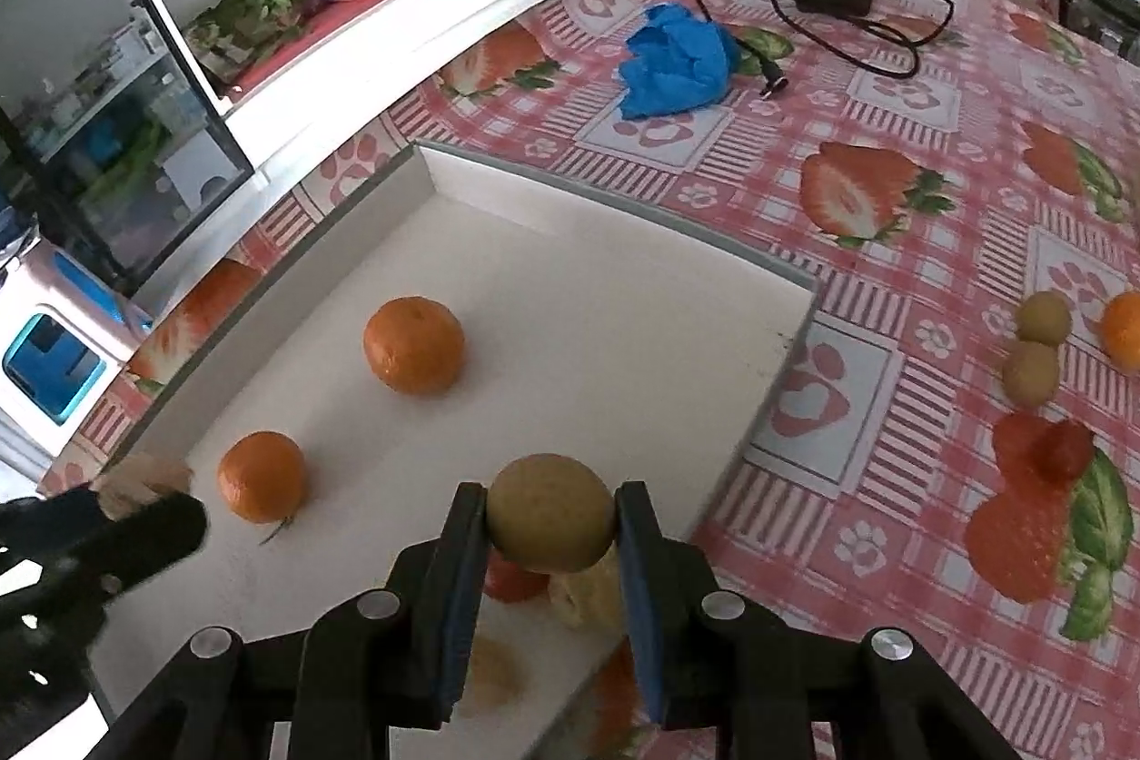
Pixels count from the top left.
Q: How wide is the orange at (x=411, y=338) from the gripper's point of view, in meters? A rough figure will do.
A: 0.04 meters
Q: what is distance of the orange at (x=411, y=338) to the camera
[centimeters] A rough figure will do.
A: 20 centimeters
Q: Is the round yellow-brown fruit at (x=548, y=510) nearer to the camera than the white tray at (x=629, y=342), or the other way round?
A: the round yellow-brown fruit
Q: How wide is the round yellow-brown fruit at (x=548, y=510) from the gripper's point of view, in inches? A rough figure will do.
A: 1 inch
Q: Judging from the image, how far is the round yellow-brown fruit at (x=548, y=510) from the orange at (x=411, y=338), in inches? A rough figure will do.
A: 4 inches
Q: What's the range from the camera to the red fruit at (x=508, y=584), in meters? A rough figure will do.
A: 0.16 meters
